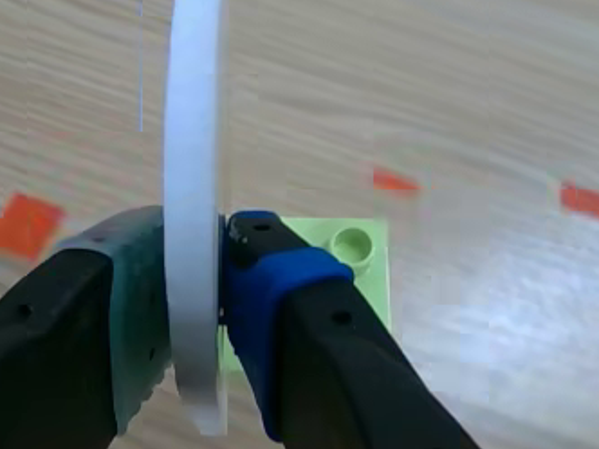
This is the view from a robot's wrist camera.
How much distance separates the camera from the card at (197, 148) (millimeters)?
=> 87 millimeters
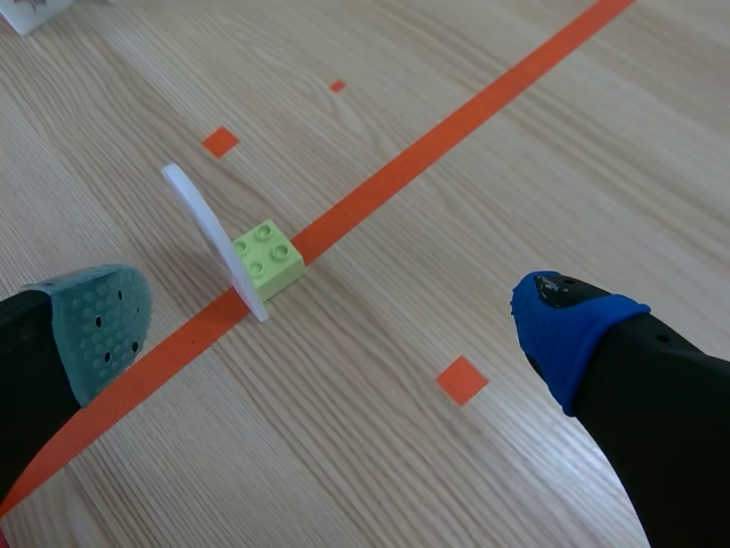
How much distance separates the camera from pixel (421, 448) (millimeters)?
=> 214 millimeters
